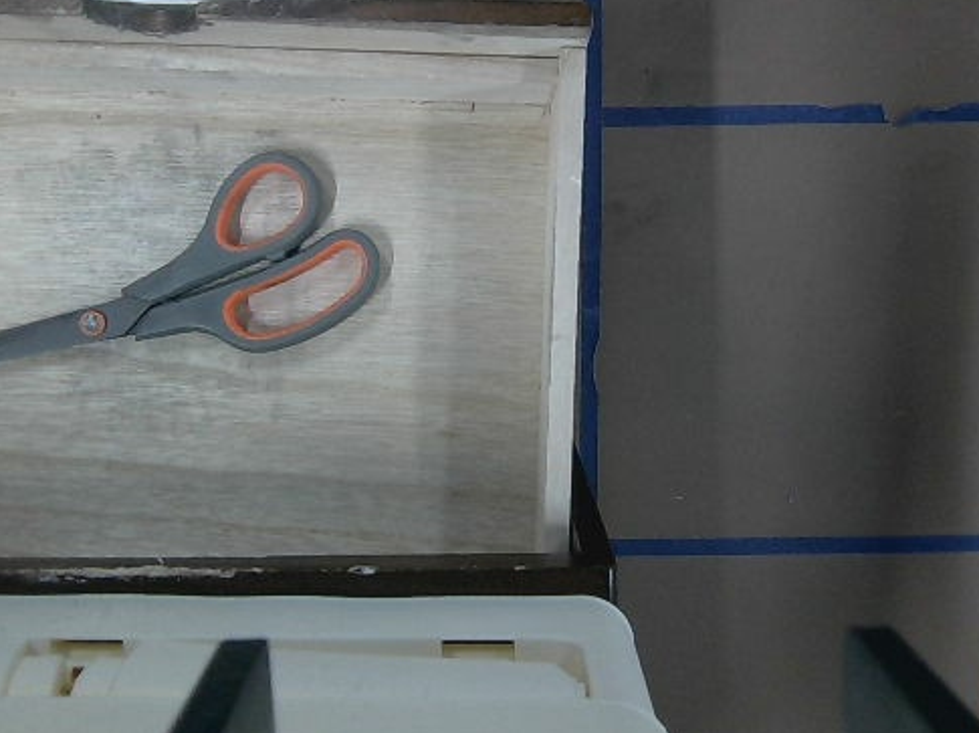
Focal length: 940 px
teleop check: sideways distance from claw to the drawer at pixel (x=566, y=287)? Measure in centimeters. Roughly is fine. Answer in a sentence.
With respect to the gripper tips, the lateral displacement of the drawer at pixel (x=566, y=287) is 2 centimeters right.

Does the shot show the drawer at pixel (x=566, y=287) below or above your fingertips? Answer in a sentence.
In the shot, the drawer at pixel (x=566, y=287) is above the fingertips.

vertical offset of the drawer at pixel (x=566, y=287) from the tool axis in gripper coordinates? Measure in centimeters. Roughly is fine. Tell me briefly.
The gripper should go 5 centimeters up.

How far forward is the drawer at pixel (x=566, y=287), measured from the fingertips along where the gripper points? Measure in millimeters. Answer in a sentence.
The forward distance from the fingertips along the gripper's axis to the drawer at pixel (x=566, y=287) is 190 millimeters.

